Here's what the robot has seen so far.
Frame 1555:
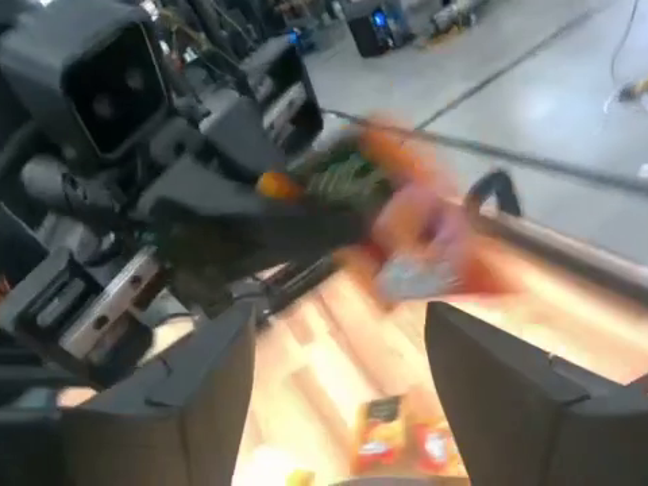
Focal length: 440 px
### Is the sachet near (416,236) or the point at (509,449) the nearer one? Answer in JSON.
{"result": "point at (509,449)"}

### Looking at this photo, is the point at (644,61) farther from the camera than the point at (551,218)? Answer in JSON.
{"result": true}

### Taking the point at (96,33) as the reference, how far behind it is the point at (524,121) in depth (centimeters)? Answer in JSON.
{"result_cm": 231}

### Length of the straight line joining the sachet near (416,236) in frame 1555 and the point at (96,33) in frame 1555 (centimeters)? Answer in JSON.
{"result_cm": 14}

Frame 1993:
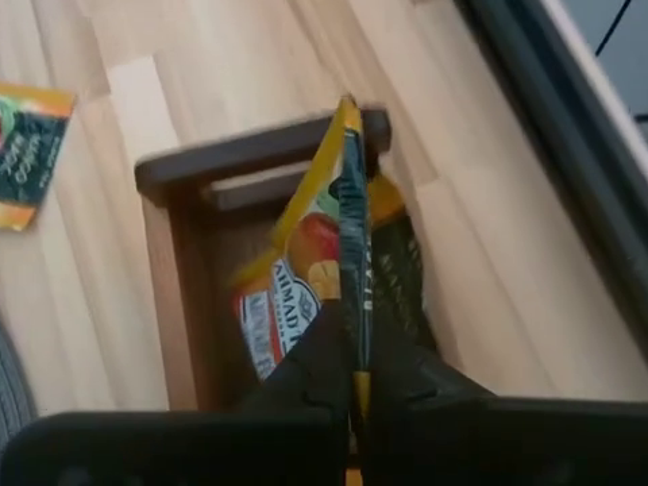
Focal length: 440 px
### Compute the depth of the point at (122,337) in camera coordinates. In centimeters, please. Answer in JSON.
{"result_cm": 17}

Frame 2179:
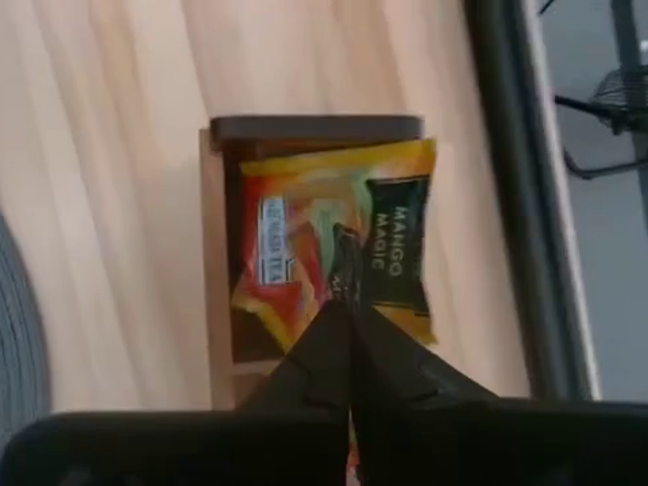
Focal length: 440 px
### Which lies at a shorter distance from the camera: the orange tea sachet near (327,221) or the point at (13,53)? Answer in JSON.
{"result": "orange tea sachet near (327,221)"}

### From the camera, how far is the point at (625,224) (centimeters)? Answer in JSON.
{"result_cm": 126}

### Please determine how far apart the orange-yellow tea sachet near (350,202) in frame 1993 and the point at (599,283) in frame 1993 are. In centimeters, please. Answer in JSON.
{"result_cm": 12}

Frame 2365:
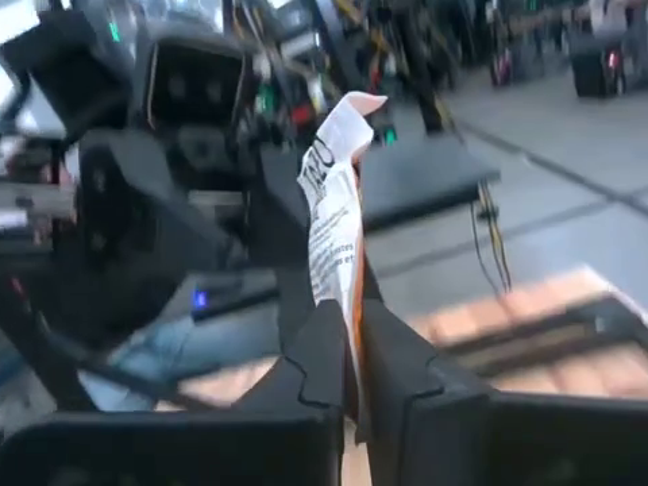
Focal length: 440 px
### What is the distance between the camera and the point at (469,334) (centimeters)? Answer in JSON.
{"result_cm": 63}

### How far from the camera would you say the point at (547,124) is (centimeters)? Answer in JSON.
{"result_cm": 418}

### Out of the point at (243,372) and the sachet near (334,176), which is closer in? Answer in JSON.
{"result": "sachet near (334,176)"}

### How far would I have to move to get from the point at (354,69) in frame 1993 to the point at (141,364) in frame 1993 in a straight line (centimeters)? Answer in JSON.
{"result_cm": 15}

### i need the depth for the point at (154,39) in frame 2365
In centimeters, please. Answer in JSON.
{"result_cm": 20}

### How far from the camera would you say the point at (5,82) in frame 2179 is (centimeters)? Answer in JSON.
{"result_cm": 17}

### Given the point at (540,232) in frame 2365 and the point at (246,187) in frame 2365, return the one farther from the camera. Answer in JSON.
{"result": "point at (540,232) in frame 2365"}

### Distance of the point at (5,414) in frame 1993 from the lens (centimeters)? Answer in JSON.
{"result_cm": 16}

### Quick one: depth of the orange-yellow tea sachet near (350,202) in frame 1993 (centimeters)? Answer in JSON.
{"result_cm": 10}

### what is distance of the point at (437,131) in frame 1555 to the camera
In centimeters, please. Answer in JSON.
{"result_cm": 284}

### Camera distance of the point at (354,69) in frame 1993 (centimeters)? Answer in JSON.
{"result_cm": 19}

